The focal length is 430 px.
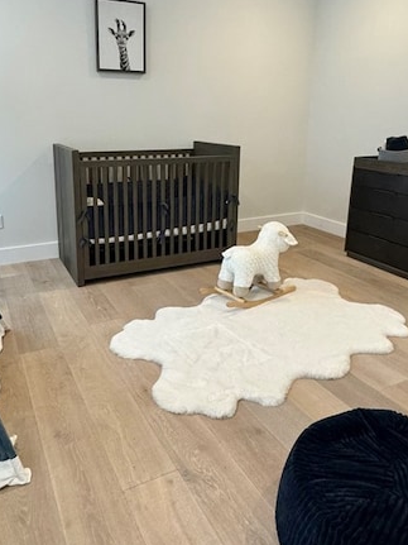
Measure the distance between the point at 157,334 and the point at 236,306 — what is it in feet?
1.93

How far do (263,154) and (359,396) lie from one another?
292 cm

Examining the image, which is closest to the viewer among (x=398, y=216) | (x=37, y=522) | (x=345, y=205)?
(x=37, y=522)

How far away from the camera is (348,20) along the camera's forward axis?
3.86 m

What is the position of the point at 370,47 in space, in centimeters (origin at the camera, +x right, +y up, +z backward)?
(152, 209, -374)

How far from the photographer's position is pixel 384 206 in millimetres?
3461

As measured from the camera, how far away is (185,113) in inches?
148

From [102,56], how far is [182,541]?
320 cm

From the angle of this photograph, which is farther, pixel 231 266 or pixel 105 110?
pixel 105 110

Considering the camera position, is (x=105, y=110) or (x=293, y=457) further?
(x=105, y=110)

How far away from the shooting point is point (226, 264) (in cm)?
284

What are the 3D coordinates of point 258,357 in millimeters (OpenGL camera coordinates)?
(261, -395, -2249)

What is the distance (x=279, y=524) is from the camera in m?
1.36

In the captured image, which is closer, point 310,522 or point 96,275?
point 310,522

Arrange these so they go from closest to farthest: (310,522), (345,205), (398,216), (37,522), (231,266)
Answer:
(310,522)
(37,522)
(231,266)
(398,216)
(345,205)

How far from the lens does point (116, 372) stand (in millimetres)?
2126

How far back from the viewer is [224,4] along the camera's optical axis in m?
3.59

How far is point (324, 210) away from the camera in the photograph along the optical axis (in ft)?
15.1

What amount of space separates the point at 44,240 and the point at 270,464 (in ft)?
8.53

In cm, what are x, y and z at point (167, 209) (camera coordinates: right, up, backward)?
(-29, 51, -318)

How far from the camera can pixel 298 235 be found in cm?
442

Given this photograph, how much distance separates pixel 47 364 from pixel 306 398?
124 centimetres

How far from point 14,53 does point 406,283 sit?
3.40 metres
